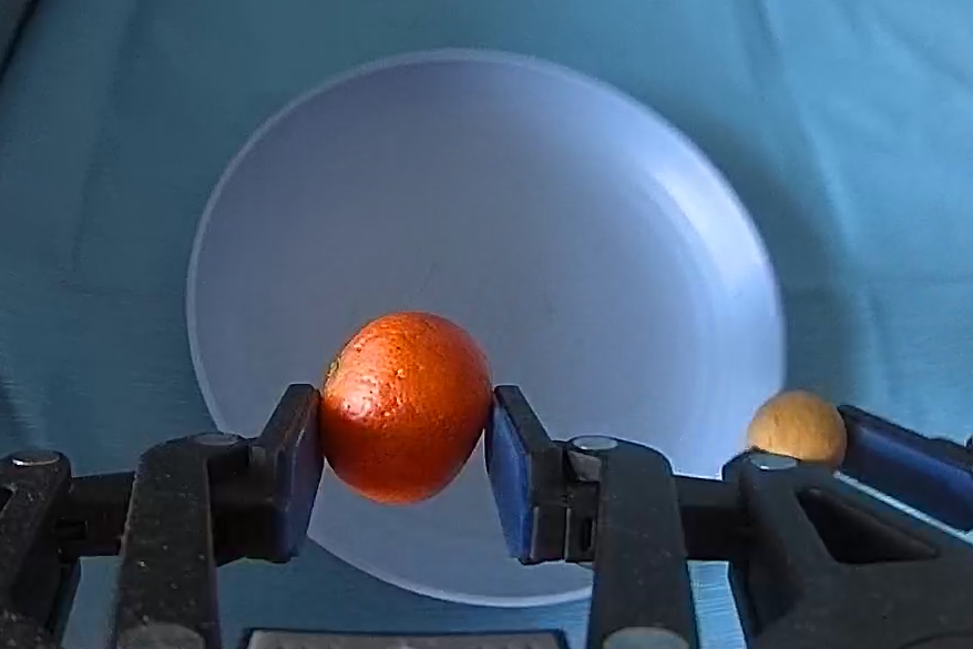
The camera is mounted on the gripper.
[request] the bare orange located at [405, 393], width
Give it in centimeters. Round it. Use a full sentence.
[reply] The width of the bare orange located at [405, 393] is 3 cm.
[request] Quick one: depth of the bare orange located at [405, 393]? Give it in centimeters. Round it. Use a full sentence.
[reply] Along the camera's viewing axis, the bare orange located at [405, 393] is 13 cm out.
